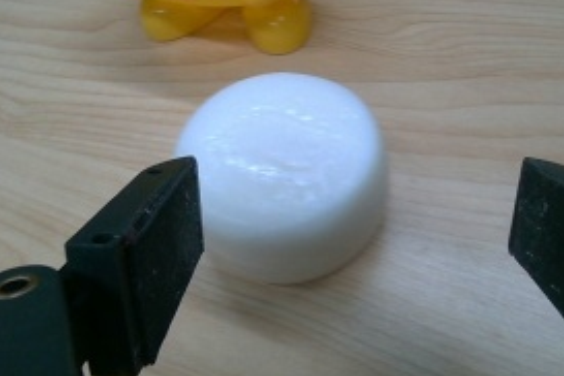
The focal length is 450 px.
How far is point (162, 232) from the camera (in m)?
0.078
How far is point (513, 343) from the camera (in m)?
0.127
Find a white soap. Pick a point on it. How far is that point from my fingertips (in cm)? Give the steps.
Where the fingertips would meet: at (355, 195), depth ≈ 11.2 cm
White soap: at (282, 137), depth ≈ 13.1 cm
Ahead = object depth - fingertip depth = 13.1 - 11.2 = 1.9 cm
Right of the fingertips ≈ -2.0 cm
Down from the fingertips ≈ -1.6 cm
Distance = sqrt(ahead^2 + right^2 + down^2) = sqrt(1.9^2 + (-2.0)^2 + (-1.6)^2) = 3.2 cm
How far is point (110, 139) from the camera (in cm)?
18.9
